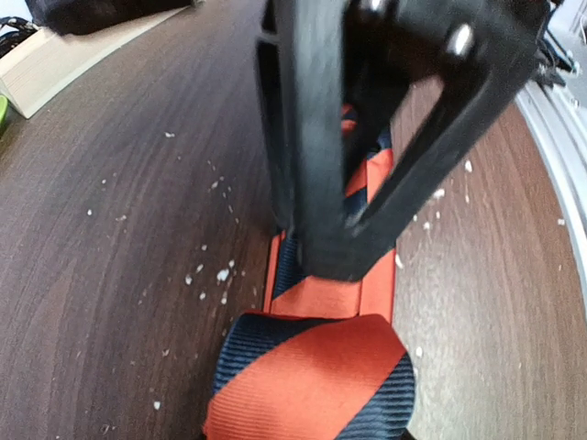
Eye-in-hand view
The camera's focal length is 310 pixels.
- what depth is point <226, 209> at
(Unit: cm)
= 14.4
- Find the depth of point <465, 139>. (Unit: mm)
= 66
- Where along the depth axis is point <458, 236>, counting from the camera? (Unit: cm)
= 13.6
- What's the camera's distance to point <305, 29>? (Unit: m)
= 0.050
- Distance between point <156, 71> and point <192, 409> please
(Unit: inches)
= 9.7
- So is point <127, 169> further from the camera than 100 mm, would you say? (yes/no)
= yes
